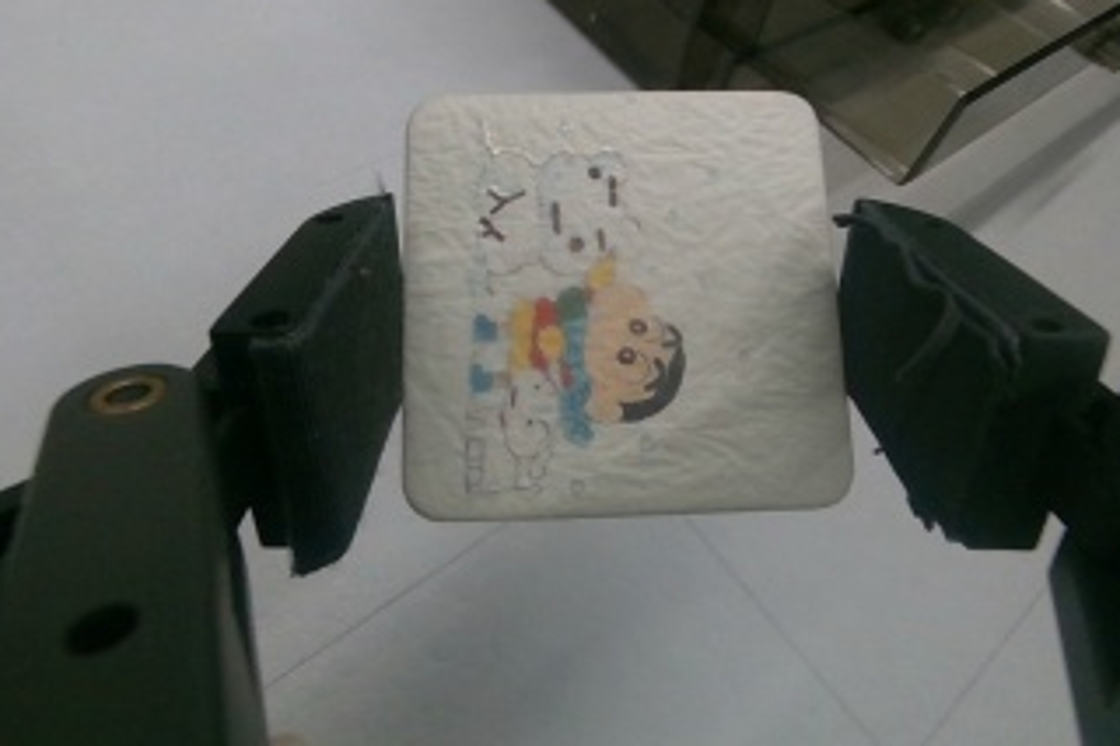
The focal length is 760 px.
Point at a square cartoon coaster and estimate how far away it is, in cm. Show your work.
Location: (624, 358)
Edge pixels: (615, 96), (630, 512)
Apparent size = √((630 − 615)² + (512 − 96)²) = 416 px
Physical size ≈ 5.2 cm
Distance from the camera = focal length × physical size ÷ apparent size = 760 × 5.2 ÷ 416 = 9.5 cm
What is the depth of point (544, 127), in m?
0.097
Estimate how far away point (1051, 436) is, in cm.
7.3
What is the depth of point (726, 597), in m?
0.172
